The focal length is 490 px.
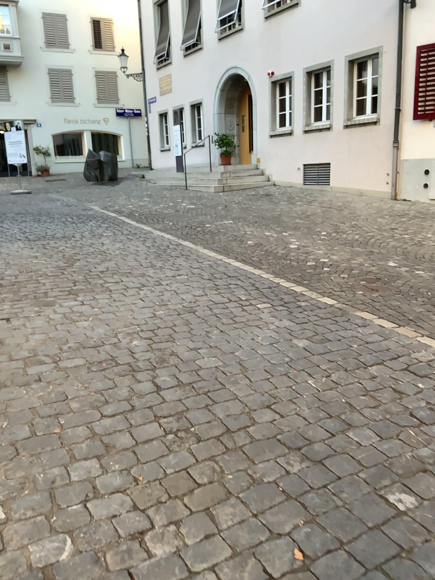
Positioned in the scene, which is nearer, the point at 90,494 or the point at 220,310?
the point at 90,494

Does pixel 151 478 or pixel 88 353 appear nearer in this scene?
pixel 151 478

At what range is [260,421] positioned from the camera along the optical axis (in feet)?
8.02

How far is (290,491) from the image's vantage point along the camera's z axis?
194 centimetres

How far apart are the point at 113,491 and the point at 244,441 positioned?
651 mm

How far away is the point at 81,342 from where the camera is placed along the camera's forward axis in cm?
329

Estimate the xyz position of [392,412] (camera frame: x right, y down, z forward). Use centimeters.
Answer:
(94, 69, 261)

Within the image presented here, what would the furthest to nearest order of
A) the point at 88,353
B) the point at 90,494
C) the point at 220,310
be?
1. the point at 220,310
2. the point at 88,353
3. the point at 90,494

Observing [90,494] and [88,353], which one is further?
[88,353]

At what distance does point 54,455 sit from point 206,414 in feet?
2.48

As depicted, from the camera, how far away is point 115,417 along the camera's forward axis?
242 cm

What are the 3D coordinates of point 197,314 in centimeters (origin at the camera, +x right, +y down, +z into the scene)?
(-16, 26, 397)

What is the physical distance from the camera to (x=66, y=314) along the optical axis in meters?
3.80

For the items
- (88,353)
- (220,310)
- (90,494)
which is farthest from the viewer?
(220,310)

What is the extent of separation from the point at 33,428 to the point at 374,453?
62.5 inches

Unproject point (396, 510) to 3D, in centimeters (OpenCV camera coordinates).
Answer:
(69, 87, 187)

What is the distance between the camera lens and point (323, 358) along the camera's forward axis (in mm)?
3248

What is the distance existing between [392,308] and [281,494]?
2.74 meters

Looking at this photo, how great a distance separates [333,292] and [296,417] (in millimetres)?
2404

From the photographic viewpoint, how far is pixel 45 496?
1.86 m

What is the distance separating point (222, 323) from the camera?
378cm

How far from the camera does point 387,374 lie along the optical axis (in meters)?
3.06

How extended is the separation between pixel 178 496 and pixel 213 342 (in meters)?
1.58
